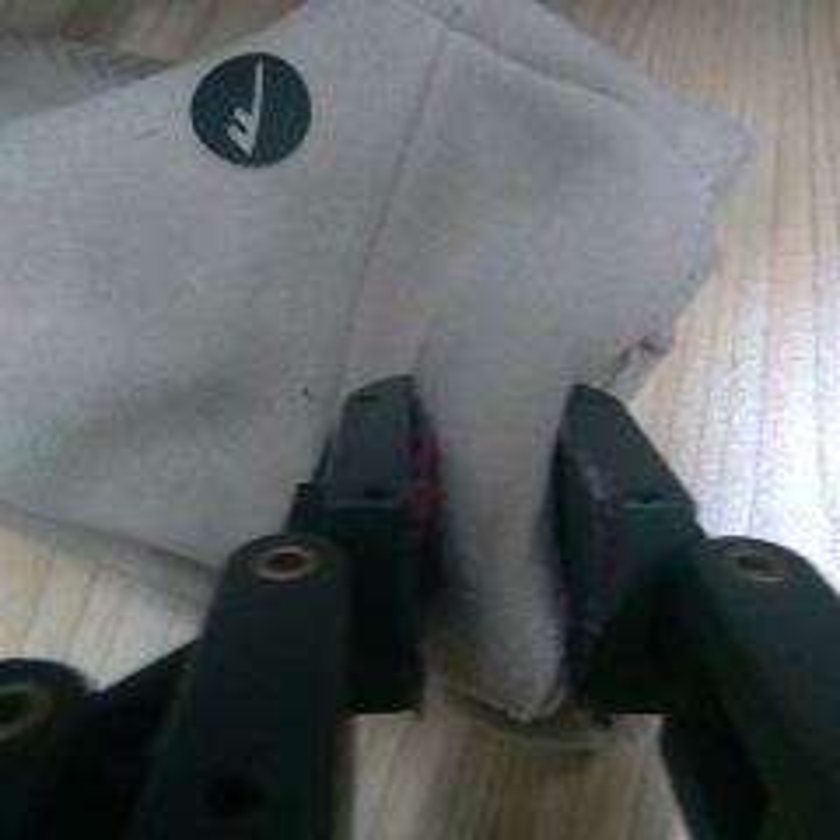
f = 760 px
To fit around the dark round logo, the fingers should spread 14 mm.
